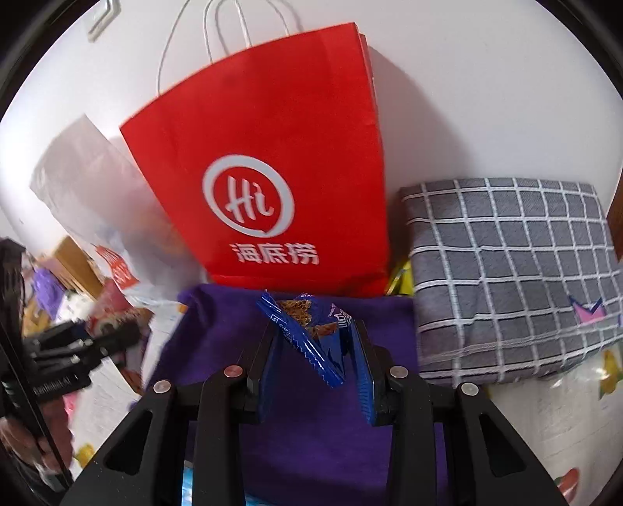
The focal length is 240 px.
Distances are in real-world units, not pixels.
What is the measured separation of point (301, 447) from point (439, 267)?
211mm

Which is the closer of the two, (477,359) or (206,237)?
(477,359)

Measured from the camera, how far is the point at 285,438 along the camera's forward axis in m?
0.18

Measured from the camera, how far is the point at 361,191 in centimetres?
17.0

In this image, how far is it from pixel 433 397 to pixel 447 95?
270 millimetres

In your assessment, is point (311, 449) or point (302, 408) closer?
point (311, 449)

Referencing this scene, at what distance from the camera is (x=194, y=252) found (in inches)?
10.59

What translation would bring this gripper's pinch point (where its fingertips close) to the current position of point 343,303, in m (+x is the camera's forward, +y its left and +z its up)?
(0.115, -0.027, -0.003)

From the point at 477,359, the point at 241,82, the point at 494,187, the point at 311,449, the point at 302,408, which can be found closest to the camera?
the point at 241,82

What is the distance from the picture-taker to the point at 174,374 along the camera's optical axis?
0.24 meters

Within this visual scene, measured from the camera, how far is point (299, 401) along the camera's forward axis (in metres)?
0.21

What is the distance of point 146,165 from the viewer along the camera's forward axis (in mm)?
177

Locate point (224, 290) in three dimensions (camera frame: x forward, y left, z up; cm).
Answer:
(29.5, 11.8, -3.3)

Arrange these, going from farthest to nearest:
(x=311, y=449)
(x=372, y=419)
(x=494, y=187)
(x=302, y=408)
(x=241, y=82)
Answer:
(x=494, y=187), (x=302, y=408), (x=311, y=449), (x=241, y=82), (x=372, y=419)

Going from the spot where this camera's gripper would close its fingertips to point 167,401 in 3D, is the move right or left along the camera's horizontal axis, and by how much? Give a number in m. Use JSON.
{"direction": "left", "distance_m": 0.046}

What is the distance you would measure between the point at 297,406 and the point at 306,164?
213 millimetres

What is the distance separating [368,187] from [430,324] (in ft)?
0.40

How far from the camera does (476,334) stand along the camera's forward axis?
0.529 ft

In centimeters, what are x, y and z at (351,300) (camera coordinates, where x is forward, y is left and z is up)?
(24.4, -3.6, -3.6)

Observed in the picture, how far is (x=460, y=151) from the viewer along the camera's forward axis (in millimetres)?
223

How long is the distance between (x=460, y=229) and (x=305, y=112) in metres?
0.20

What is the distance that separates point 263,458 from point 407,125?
370 millimetres

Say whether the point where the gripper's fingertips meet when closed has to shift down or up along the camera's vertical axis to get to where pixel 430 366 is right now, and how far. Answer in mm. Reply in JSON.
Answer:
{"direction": "down", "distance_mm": 46}

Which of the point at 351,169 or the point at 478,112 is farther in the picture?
the point at 478,112

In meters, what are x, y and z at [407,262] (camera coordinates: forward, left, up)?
(0.244, -0.098, 0.002)

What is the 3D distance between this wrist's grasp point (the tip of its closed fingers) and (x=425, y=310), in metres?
0.11

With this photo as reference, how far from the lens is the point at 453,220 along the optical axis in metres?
0.23
